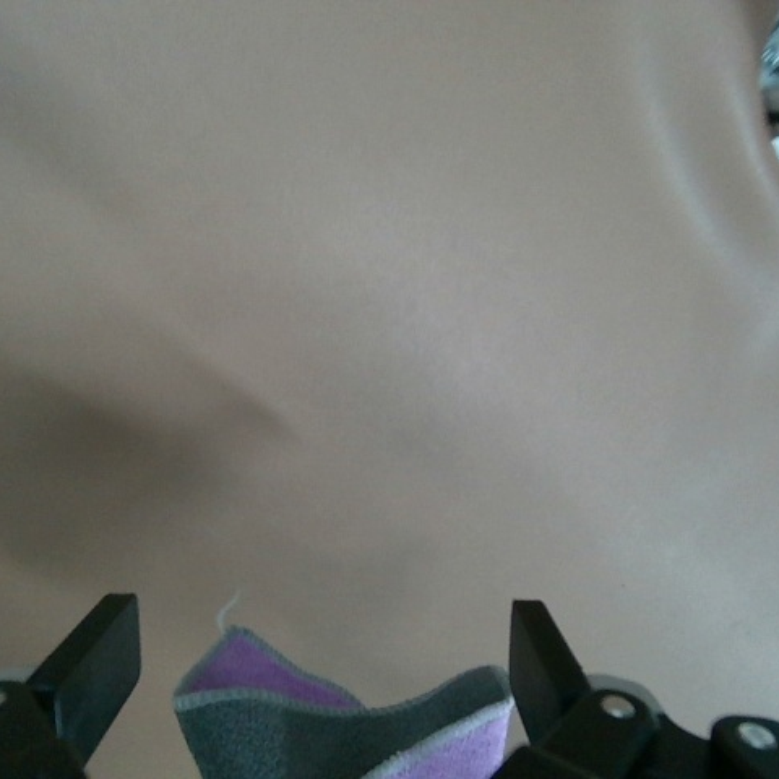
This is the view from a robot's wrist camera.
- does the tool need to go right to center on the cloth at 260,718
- No
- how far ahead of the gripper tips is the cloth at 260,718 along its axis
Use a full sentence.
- Only counting the approach direction, the cloth at 260,718 is forward of the fingertip plane by 4.9 cm.
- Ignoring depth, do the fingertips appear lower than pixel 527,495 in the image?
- Yes.
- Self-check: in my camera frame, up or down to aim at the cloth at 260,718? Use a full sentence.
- Judging by the wrist camera, the tool tip reaches alignment with the cloth at 260,718 by moving down.
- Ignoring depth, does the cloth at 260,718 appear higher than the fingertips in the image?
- No.
